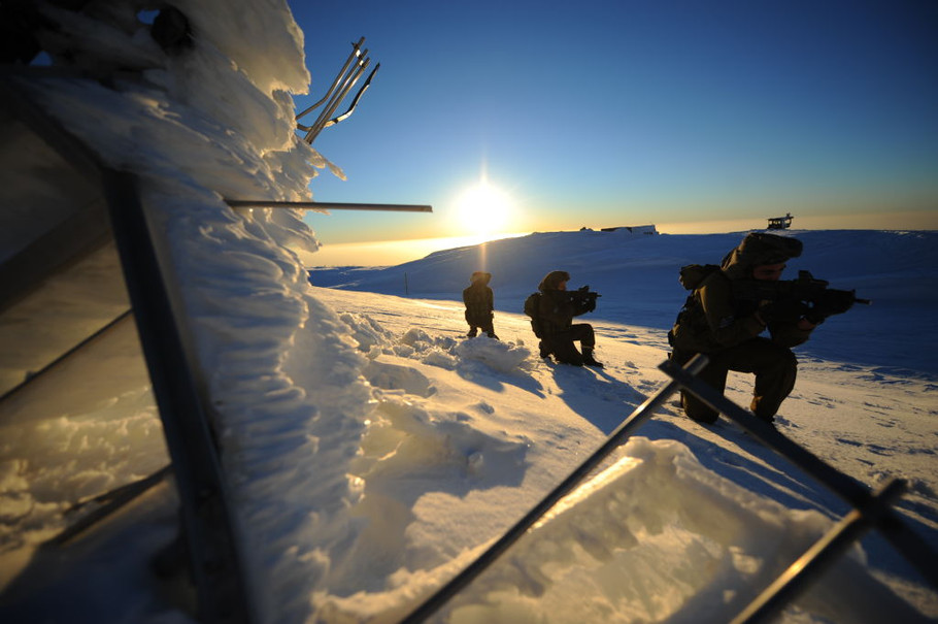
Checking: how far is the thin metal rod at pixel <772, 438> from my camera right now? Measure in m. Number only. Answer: 0.98
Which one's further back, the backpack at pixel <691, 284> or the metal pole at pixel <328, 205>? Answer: backpack
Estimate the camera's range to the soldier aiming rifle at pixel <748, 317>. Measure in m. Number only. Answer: 2.23
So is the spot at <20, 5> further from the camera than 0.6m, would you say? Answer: Yes
